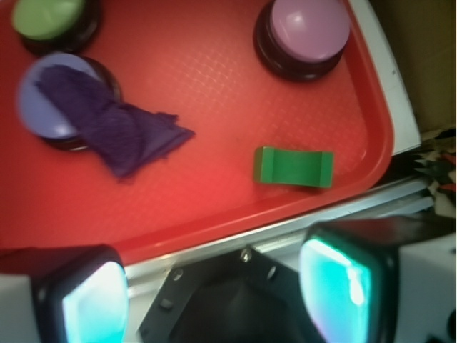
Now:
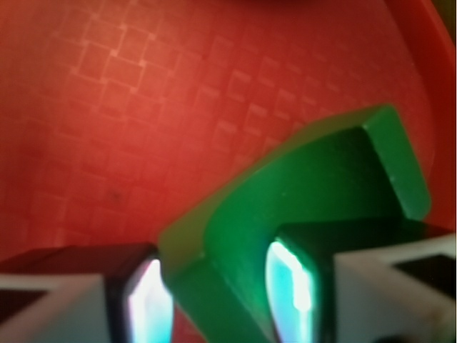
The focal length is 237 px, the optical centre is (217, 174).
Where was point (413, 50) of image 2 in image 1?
[362, 108]
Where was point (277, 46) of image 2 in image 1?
[298, 102]
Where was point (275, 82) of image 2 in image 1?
[295, 114]
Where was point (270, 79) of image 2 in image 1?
[293, 113]
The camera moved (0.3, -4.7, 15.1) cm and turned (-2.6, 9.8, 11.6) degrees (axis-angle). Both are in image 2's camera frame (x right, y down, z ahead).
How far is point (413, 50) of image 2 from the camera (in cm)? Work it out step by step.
In image 1: (362, 108)
Lens distortion: too large to triangulate
Depth ~ 9.1 cm
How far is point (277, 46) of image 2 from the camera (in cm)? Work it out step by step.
In image 1: (298, 102)
Lens distortion: small
With the camera's turn undone = (298, 102) rotated by (2.6, -9.8, -11.6) degrees = (239, 82)
Parallax in x = 239 - 277 = -38 px
Pixels from centre = 239 - 217 = 22 px
Depth = (focal length * move right - pixels from centre * move ahead) / parallax = (237 * 0.3 - 22 * 15.1) / (-38) = (71.1 - 332.2) / (-38) = -261.1 / (-38) = 6.9 cm
